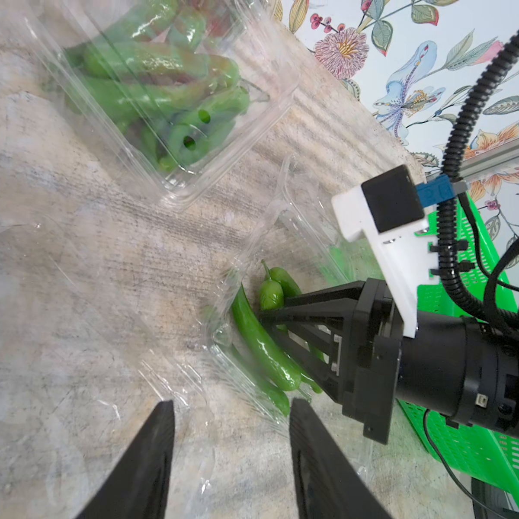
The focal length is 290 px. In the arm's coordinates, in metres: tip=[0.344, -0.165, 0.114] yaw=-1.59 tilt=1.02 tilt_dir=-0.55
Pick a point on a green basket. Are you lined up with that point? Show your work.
Green basket: at (482, 453)
Going straight down, the gripper lands at: (121, 396)
Offset right in the image ≈ 0.348 m
Offset up in the image ≈ -0.061 m
Image right, in the arm's axes = (cos(yaw), sin(yaw)) = (cos(-1.59), sin(-1.59)) = (-0.019, -1.000)
Image up, in the arm's axes = (-sin(yaw), cos(yaw)) = (1.000, -0.019)
Move = offset right · image right + offset up · image up = 0.348 · (-0.019, -1.000) + (-0.061) · (1.000, -0.019) = (-0.068, -0.347) m
Target = tip + move = (0.344, -0.165) + (-0.068, -0.347) = (0.276, -0.512) m
Length of the move = √((-0.068)² + (-0.347)²) = 0.354 m
Lined up (within 0.02 m)? 0.354 ≥ 0.02, so no
